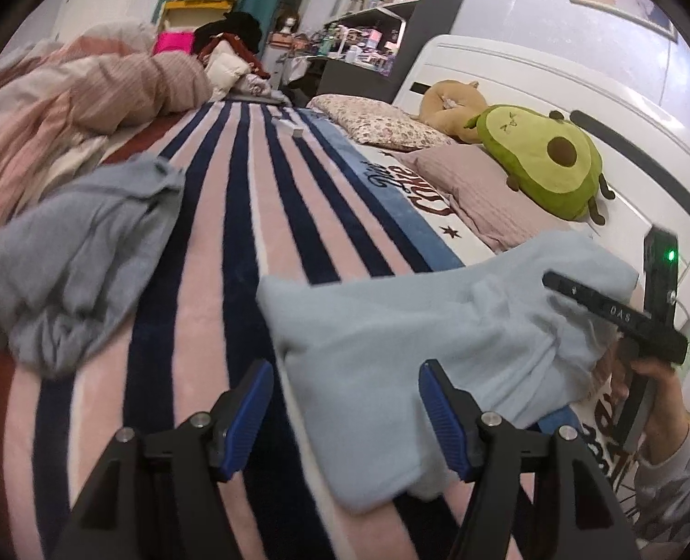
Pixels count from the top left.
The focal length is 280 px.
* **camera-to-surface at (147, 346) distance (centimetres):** 14.3
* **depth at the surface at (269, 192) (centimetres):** 35.9
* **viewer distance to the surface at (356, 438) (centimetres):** 12.9
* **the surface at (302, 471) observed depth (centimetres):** 12.1
